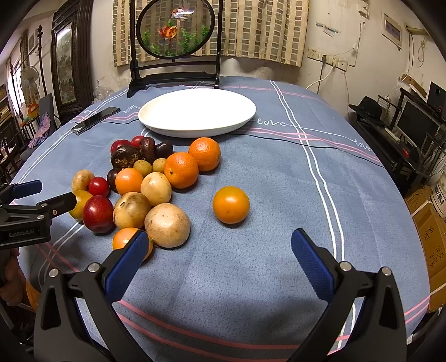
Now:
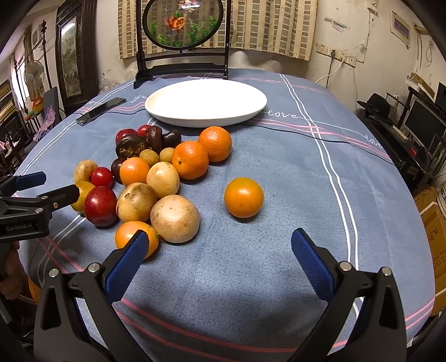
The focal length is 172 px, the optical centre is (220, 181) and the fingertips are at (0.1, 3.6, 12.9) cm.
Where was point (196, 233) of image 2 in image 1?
[187, 239]
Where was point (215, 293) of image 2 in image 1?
[205, 293]
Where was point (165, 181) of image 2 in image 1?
[158, 191]
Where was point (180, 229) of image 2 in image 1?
[172, 235]
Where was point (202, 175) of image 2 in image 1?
[192, 184]
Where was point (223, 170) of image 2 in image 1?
[212, 179]
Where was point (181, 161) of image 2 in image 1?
[172, 171]
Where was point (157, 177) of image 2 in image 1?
[150, 187]
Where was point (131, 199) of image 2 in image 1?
[127, 208]
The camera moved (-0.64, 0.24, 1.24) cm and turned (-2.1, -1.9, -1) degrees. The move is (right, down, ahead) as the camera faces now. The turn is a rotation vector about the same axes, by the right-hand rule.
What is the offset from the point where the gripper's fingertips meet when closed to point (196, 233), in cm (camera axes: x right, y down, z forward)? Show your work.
Same point in image 1: (187, 239)
Lens distortion: small
Corrected for the turn = (187, 239) rotated by (2.1, 1.9, 1) degrees = (192, 231)
Disparity in x = 192 - 196 = -4 px, too small to triangulate
Estimated depth: about 14.6 cm
Right of the camera: about -2.2 cm
Down from the camera: about 4.6 cm
From the fingertips = (right, down, depth) - fingertips = (-2.2, 4.6, 14.6) - (0.1, 3.6, 12.9) = (-2.3, 1.0, 1.7) cm
If I closed now, would that point be between the fingertips? maybe
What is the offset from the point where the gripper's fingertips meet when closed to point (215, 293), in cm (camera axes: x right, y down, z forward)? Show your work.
Same point in image 1: (205, 293)
Lens distortion: too large to triangulate
Estimated depth: about 11.5 cm
Right of the camera: about -0.4 cm
Down from the camera: about 8.9 cm
From the fingertips = (right, down, depth) - fingertips = (-0.4, 8.9, 11.5) - (0.1, 3.6, 12.9) = (-0.5, 5.3, -1.4) cm
If I closed now, would that point be between the fingertips? no
